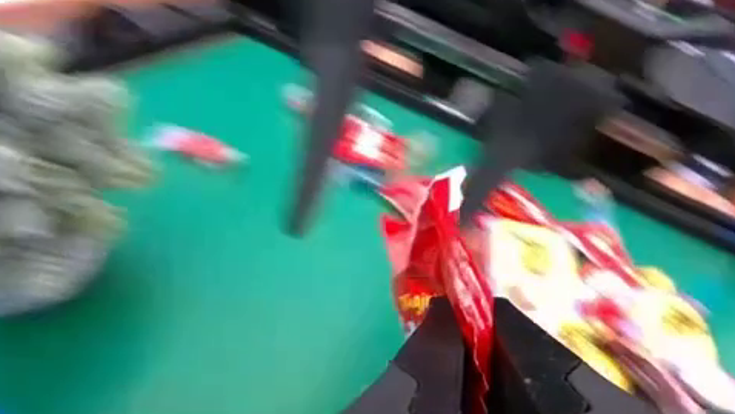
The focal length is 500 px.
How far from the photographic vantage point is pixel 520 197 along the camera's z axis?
52.2 cm

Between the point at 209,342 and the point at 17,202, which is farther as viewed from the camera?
the point at 209,342

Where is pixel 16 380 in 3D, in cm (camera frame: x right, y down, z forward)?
(-17.7, 8.8, 25.7)

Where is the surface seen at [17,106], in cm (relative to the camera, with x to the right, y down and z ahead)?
(-15.3, -4.3, 23.1)

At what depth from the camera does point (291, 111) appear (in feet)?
1.821

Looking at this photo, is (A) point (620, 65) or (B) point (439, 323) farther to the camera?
(A) point (620, 65)

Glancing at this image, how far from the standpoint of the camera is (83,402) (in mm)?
255

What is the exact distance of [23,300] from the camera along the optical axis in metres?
0.257

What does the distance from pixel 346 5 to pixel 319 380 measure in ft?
0.712

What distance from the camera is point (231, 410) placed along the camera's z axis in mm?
269

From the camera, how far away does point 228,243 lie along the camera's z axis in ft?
1.217

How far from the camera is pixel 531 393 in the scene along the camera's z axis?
0.061 meters

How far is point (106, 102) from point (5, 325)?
0.450 ft

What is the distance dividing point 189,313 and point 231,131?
0.227 metres

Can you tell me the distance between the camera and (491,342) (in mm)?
82

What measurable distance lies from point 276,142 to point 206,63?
0.559ft

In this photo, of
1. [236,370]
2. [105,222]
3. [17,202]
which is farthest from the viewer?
[236,370]

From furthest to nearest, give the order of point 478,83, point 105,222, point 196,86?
point 196,86
point 105,222
point 478,83

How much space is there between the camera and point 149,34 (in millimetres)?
566

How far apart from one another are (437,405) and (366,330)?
0.282 m

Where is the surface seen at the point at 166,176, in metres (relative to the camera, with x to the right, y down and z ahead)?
(-0.161, -0.024, 0.416)

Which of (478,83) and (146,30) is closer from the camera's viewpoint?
(478,83)

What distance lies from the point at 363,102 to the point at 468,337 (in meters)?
0.555
